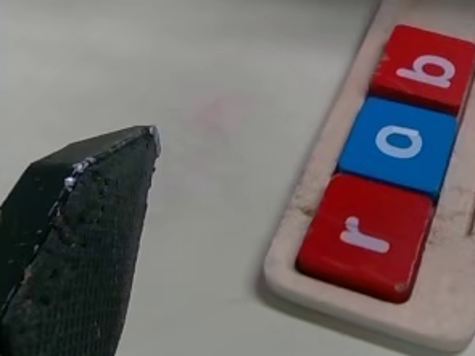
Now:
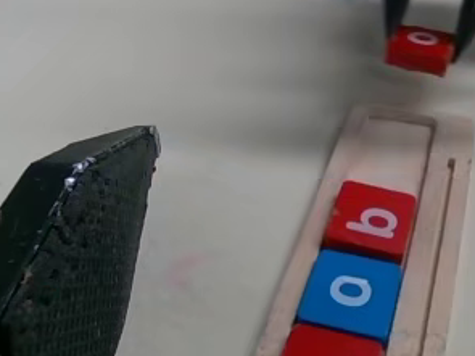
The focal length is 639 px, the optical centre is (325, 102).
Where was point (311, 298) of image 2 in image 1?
[354, 148]
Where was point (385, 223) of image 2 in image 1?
[441, 71]
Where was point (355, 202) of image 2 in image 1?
[407, 47]
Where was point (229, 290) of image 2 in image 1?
[264, 137]
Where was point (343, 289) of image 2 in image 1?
[391, 139]
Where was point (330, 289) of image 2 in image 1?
[376, 138]
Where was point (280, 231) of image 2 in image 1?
[323, 77]
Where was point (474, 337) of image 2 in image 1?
out of view
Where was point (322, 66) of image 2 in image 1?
out of view
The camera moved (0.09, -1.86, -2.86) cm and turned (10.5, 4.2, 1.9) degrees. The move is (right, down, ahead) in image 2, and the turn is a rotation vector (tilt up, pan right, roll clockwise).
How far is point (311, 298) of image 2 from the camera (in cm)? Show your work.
Same point in image 1: (354, 148)
Lens distortion: small
With the camera's turn undone = (354, 148) rotated by (-10.5, -4.2, -1.9) degrees = (311, 268)
Parallax in y = 268 - 298 = -30 px
Pixels from centre = 268 - 102 = 166 px
Depth = (focal length * move down - pixels from centre * move ahead) / parallax = (639 * (-1.86) - 166 * (-2.86)) / (-30) = (-1188.54 - (-474.76)) / (-30) = -713.78 / (-30) = 23.8 cm
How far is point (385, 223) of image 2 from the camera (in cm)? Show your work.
Same point in image 1: (441, 71)
Lens distortion: small
With the camera's turn undone = (441, 71) rotated by (-10.5, -4.2, -1.9) degrees = (395, 185)
Parallax in y = 185 - 223 = -38 px
Pixels from centre = 185 - 102 = 83 px
Depth = (focal length * move down - pixels from centre * move ahead) / parallax = (639 * (-1.86) - 83 * (-2.86)) / (-38) = (-1188.54 - (-237.38)) / (-38) = -951.16 / (-38) = 25.0 cm
